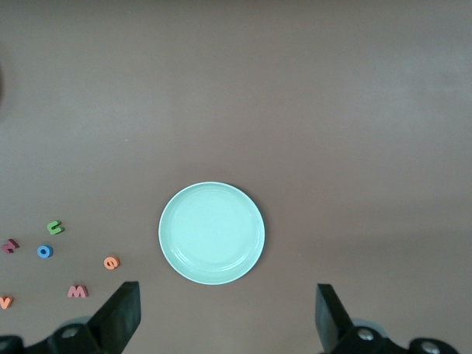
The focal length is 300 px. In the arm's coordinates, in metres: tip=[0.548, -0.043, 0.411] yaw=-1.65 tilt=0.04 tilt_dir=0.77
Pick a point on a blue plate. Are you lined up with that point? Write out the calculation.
Blue plate: at (211, 224)
Going straight down, the gripper lands at: (248, 193)
Gap right in the image ≈ -0.072 m
Gap up in the image ≈ -0.060 m
Image right, in the arm's axes = (cos(yaw), sin(yaw)) = (cos(-1.65), sin(-1.65)) = (-0.079, -0.997)
Image up, in the arm's axes = (-sin(yaw), cos(yaw)) = (0.997, -0.079)
Move = gap right · image right + gap up · image up = -0.072 · (-0.079, -0.997) + (-0.060) · (0.997, -0.079) = (-0.054, 0.077) m
Target = tip + move = (0.548, -0.043) + (-0.054, 0.077) = (0.494, 0.034) m
Length of the move = √((-0.054)² + 0.077²) = 0.094 m
Lined up (within 0.02 m)? 0.094 ≥ 0.02, so no
